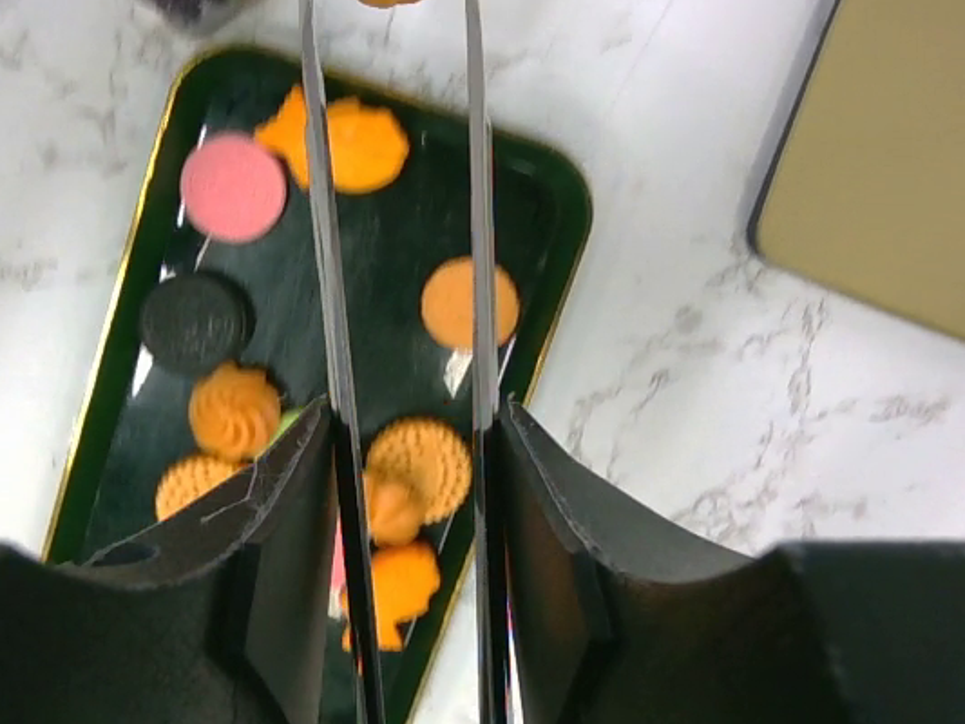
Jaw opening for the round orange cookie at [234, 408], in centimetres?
3.9 centimeters
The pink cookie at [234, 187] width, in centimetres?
4.5 centimeters
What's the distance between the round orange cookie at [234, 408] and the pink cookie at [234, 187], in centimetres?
9.5 centimeters
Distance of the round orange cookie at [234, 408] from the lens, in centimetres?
30.5 centimeters
